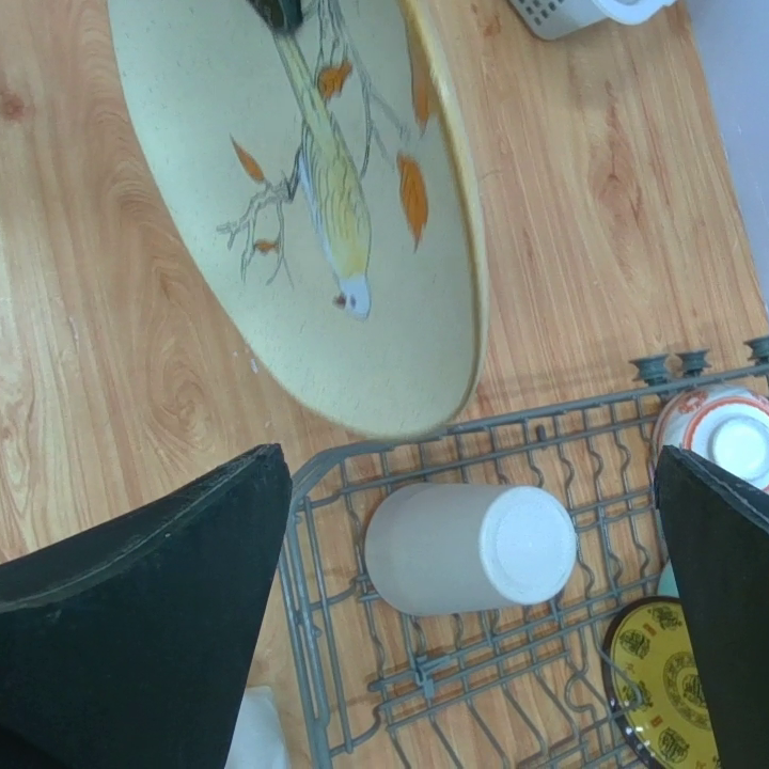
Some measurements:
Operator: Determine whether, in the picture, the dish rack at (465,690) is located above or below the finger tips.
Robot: Below
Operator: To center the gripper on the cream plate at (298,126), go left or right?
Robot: Left
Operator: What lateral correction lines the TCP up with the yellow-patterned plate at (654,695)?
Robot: 13.3 cm right
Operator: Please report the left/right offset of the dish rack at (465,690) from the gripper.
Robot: 0.8 cm left
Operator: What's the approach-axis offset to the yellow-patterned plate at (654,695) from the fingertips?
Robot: 6.4 cm
